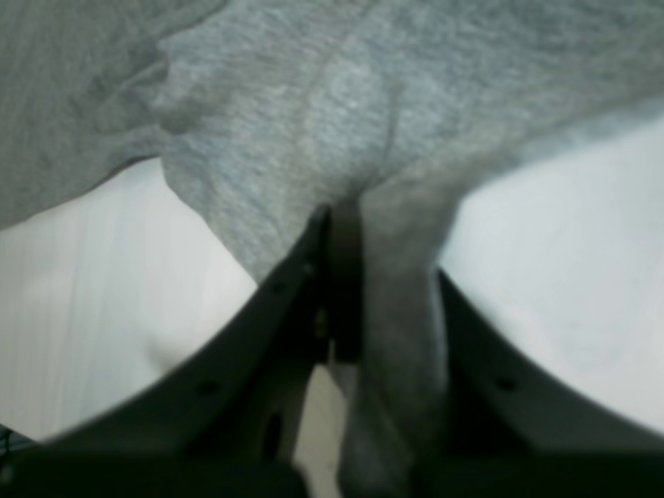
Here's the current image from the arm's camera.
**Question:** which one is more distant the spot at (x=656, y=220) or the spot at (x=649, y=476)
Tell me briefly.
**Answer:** The spot at (x=656, y=220), it's more distant.

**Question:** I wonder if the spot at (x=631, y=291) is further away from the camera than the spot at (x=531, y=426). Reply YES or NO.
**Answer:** YES

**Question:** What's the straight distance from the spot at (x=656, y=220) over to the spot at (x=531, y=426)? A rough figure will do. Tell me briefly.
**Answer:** approx 94 mm

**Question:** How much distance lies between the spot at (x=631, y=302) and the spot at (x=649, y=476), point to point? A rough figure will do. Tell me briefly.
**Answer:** 90 mm or so.

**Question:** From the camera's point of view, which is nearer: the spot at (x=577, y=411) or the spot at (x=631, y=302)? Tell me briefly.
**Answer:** It's the spot at (x=577, y=411).

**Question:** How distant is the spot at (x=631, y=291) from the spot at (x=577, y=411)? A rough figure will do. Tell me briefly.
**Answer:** Roughly 79 mm.

